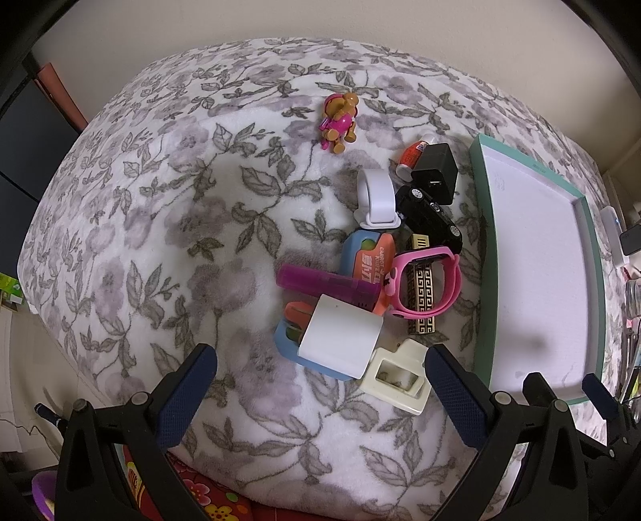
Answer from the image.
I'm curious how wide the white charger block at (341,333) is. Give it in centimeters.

Maybe 4.1 cm.

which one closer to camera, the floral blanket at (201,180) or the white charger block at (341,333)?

The white charger block, by the look of it.

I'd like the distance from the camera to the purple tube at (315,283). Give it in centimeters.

I'd estimate 17.8 cm.

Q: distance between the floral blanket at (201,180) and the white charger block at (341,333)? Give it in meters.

That's roughly 0.217 m.

